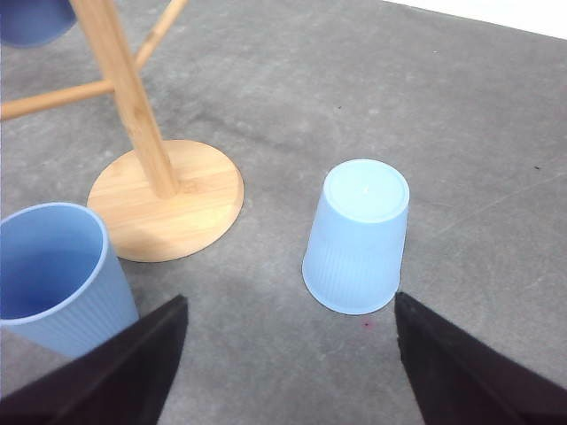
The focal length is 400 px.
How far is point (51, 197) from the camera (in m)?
0.408
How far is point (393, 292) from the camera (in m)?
0.334
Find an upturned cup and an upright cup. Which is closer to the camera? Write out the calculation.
Upturned cup: pixel (356, 237), depth: about 26.3 cm
Upright cup: pixel (56, 277), depth: about 29.9 cm
Depths: 26.3 < 29.9
Answer: upturned cup
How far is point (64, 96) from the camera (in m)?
0.250
